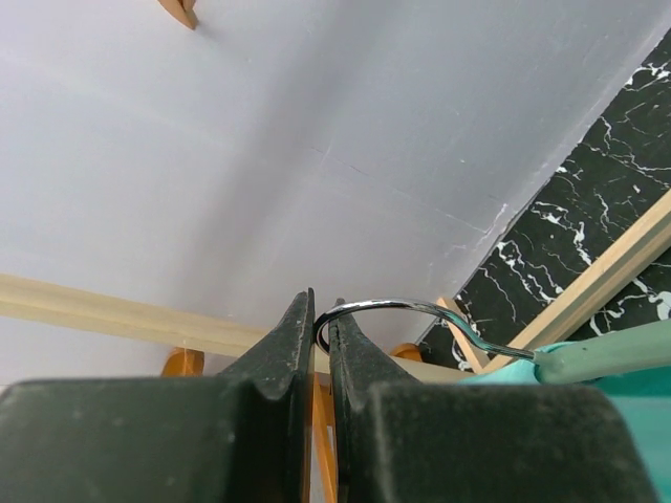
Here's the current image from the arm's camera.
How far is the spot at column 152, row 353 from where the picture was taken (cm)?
52 cm

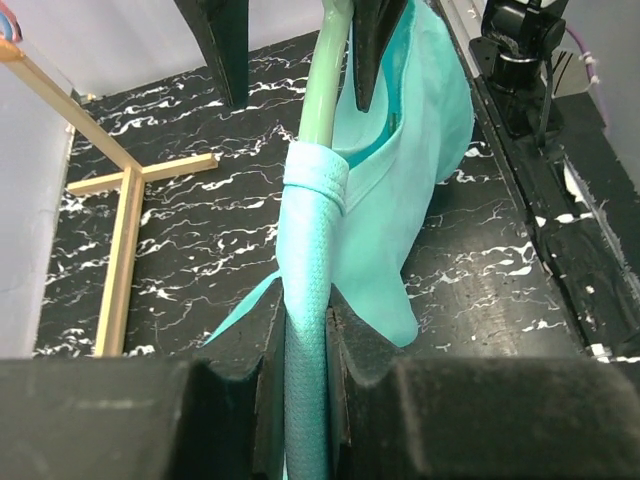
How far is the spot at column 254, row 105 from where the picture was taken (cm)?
67 cm

